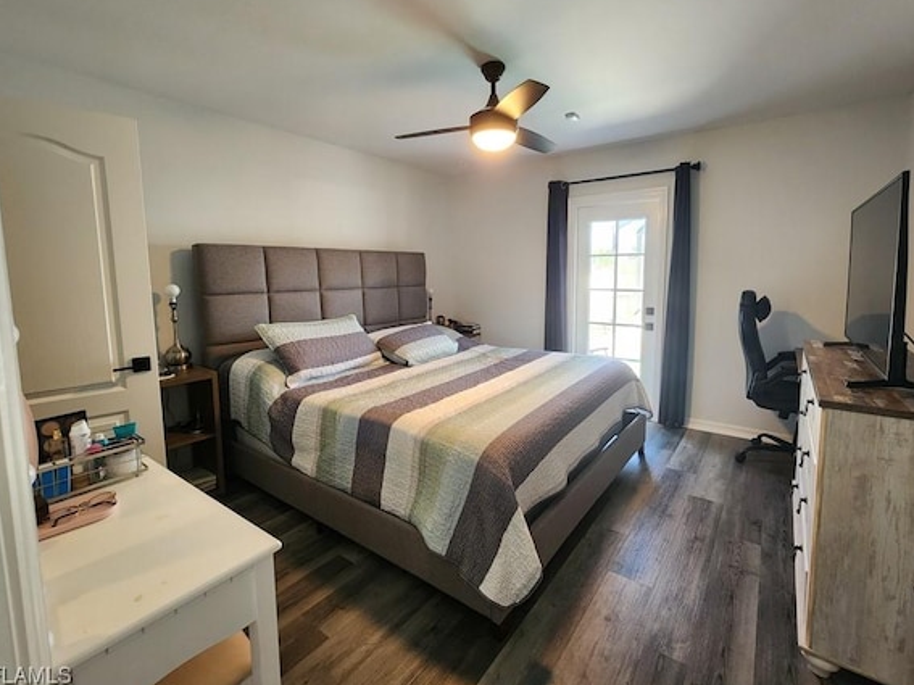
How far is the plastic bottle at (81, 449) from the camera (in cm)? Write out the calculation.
Opposite edges: (79, 419), (84, 486)
Real size ≈ 20.1 cm
Size in the image = √((84 − 79)² + (486 − 419)²) = 67 px
Focal length ≈ 430 px
Distance = focal length × real size ÷ size in the image = 430 × 20.1 ÷ 67 = 129.0 cm
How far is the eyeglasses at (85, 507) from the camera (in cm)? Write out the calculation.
Opposite edges: (49, 520), (116, 497)
Real size ≈ 18.8 cm
Size in the image = √((116 − 49)² + (520 − 497)²) = 71 px
Distance = focal length × real size ÷ size in the image = 430 × 18.8 ÷ 71 = 113.9 cm
